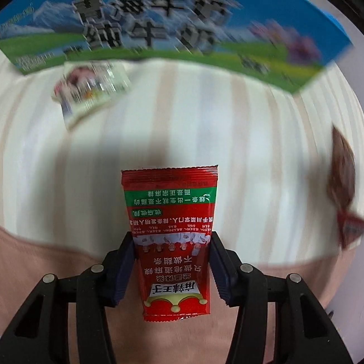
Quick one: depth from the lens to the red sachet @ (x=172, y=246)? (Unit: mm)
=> 102 millimetres
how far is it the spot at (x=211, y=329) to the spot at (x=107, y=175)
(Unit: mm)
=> 187 millimetres
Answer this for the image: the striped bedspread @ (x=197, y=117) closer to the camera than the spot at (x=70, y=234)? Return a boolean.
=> False
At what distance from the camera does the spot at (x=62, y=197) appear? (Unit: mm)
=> 125 millimetres
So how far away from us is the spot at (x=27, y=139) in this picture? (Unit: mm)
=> 127 millimetres
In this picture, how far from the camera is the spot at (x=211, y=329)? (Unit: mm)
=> 128 millimetres
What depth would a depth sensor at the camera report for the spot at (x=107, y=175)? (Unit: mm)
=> 134 millimetres
